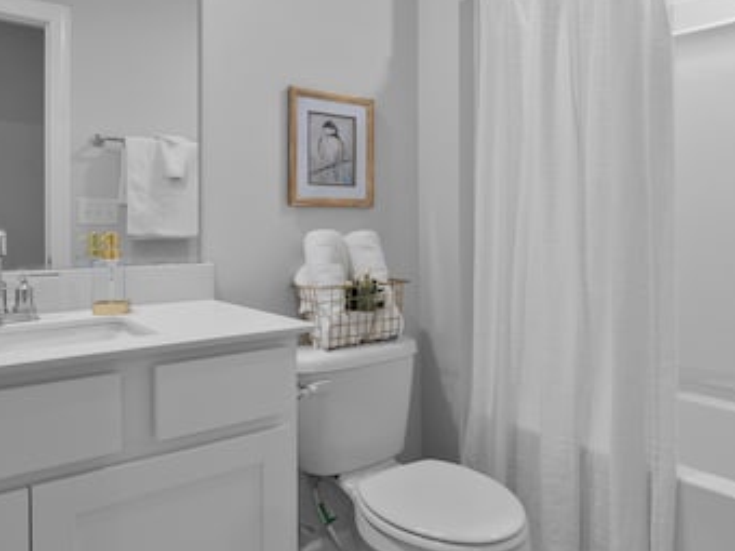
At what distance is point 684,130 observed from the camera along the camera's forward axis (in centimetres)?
233

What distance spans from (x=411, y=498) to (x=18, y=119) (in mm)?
1329

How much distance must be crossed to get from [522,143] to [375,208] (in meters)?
0.57

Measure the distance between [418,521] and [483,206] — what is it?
1003 millimetres

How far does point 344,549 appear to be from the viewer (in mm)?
2158

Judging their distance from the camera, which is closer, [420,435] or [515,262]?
[515,262]

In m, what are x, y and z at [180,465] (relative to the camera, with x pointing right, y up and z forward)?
(-0.34, -0.35, 1.28)

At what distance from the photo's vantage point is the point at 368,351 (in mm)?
1884

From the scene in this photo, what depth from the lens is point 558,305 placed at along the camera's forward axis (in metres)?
1.87

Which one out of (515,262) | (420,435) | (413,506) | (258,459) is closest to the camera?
(258,459)

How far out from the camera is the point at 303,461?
1.87 m

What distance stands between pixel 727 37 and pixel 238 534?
2.25m

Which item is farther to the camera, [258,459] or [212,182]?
[212,182]

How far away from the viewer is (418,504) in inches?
64.0

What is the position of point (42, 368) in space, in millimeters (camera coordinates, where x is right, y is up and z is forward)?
(-519, -145, 1120)

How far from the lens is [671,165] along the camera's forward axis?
1578 mm

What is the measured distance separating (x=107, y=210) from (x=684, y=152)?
2010 mm

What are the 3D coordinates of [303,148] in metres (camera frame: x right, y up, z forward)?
(-0.19, 0.41, 2.02)

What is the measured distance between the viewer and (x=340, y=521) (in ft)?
7.14

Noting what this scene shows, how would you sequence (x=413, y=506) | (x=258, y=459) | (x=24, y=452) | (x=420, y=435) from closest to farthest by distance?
(x=24, y=452) → (x=258, y=459) → (x=413, y=506) → (x=420, y=435)

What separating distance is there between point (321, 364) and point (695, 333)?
147 centimetres

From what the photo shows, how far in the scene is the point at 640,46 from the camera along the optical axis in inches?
62.1

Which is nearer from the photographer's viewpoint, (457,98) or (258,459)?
(258,459)
